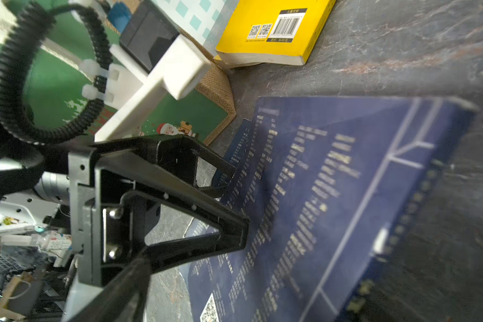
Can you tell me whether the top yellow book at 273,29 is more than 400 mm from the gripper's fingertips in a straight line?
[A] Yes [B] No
B
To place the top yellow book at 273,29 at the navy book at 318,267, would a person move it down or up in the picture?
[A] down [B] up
A
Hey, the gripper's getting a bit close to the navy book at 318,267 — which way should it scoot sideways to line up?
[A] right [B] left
A
